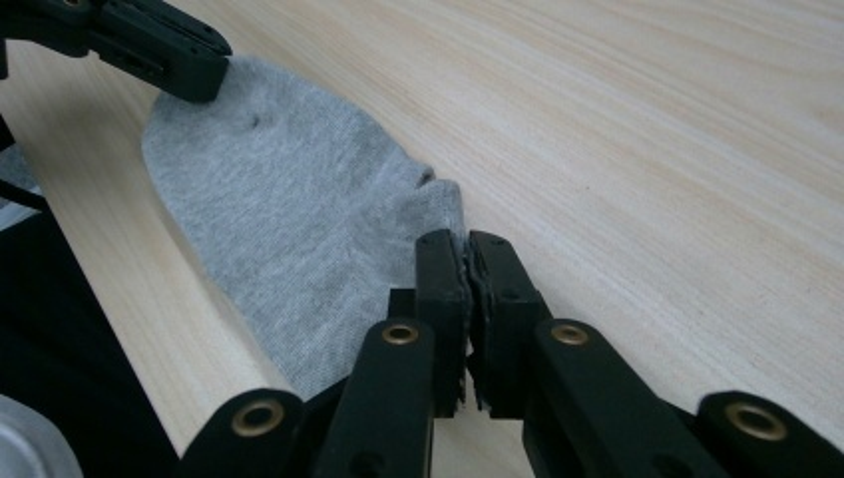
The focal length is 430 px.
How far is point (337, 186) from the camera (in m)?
0.170
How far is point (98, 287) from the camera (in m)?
0.174
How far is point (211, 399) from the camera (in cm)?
14.6
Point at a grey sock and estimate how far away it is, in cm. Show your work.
Location: (303, 204)
Opposite edges: (215, 282), (357, 110)
Span in the image = sqrt((357 - 215)**2 + (282 - 110)**2) = 223 px
Actual span ~ 8.6 cm
Distance from the camera = focal length * actual span / span in the image = 430 * 8.6 / 223 = 16.6 cm
